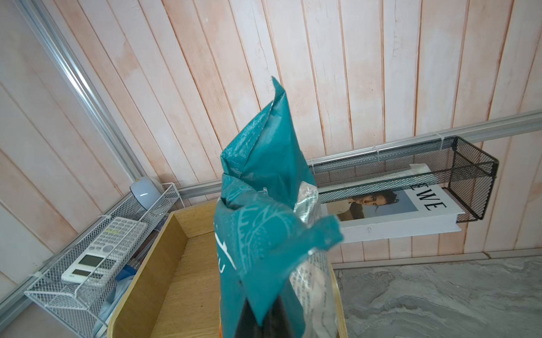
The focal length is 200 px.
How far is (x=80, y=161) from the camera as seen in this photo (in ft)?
1.590

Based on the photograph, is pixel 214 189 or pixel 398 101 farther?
pixel 214 189

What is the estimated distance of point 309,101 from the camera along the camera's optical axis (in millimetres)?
474

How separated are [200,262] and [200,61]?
16.70 inches

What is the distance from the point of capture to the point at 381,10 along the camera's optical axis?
0.406 m

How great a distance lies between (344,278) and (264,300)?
26.80 inches

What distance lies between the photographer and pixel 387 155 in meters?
0.490

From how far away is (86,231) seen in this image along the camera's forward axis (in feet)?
1.497

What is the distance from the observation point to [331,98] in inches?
18.36

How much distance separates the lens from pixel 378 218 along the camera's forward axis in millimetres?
424

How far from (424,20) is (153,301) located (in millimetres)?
692

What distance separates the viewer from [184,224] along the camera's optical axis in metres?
0.483

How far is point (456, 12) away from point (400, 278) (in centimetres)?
60.1

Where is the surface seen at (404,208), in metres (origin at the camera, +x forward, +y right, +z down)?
(0.429, 0.274, 0.077)

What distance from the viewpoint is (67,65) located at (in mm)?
473

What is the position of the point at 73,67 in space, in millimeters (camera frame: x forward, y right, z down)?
(484, -484, -232)

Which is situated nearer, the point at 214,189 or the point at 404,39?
the point at 404,39

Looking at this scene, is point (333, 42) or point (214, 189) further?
point (214, 189)

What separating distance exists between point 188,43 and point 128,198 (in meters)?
0.418

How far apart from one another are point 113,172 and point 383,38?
0.728 metres

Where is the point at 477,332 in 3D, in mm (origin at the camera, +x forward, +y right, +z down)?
(461, 462, 343)
